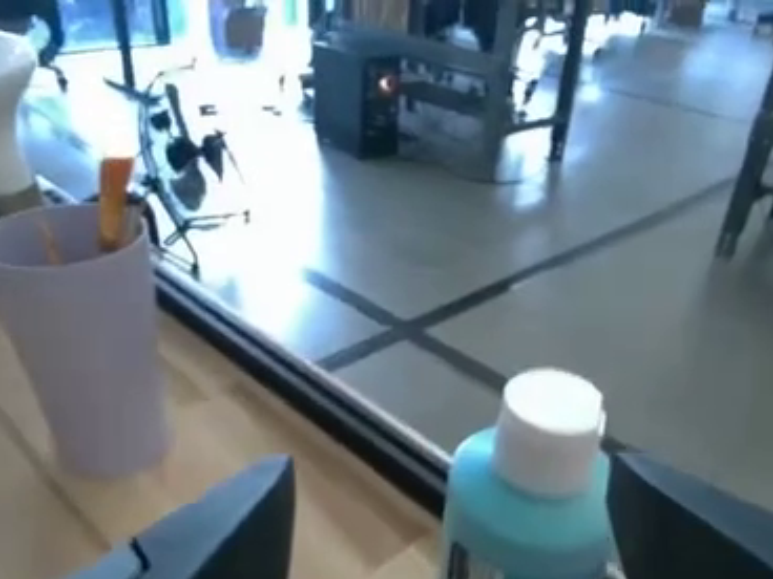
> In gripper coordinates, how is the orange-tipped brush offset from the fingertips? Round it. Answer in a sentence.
Move the gripper 14 centimeters left, 2 centimeters up and 21 centimeters forward.
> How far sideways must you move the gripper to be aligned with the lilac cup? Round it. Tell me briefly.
About 16 centimeters left.
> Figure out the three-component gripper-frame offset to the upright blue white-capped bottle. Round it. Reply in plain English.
2 centimeters right, 6 centimeters down and 5 centimeters forward, relative to the hand.
